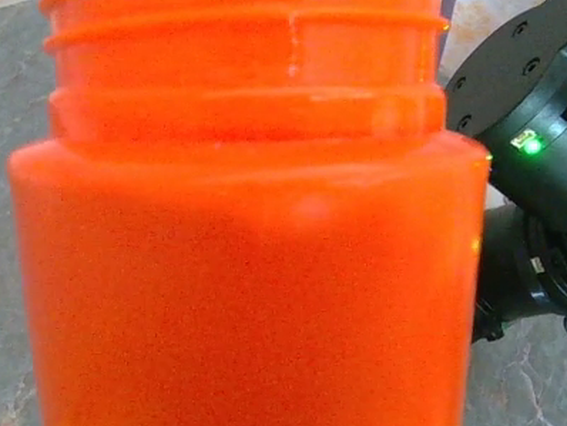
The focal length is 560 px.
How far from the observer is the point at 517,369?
1.214 ft

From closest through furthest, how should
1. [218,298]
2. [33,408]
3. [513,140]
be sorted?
[218,298] < [513,140] < [33,408]

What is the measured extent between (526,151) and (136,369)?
0.170 metres

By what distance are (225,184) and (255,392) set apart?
0.018m

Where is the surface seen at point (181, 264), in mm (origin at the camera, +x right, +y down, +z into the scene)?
(-8, 4, 46)

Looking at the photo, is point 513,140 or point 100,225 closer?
point 100,225

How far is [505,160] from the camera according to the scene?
192 mm

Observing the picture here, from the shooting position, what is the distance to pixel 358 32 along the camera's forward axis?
5.1 centimetres

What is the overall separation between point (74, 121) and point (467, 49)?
69.9 centimetres

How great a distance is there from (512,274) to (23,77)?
402 mm

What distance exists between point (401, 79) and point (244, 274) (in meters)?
0.024

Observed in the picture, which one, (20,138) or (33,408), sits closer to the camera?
(33,408)

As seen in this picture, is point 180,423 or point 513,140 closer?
point 180,423

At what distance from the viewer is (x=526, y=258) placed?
0.249 m

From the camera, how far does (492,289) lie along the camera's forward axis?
26.6 cm

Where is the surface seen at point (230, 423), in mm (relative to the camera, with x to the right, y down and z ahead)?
(-5, 18, 48)

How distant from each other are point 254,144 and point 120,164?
1.2 centimetres

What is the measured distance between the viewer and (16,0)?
0.537 meters

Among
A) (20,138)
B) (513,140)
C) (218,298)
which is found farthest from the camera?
(20,138)

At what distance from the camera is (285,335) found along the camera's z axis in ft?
0.153

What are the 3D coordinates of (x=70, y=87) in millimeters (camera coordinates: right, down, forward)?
(-21, -12, 54)

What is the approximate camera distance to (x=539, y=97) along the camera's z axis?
0.179 m

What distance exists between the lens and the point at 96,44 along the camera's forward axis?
50mm
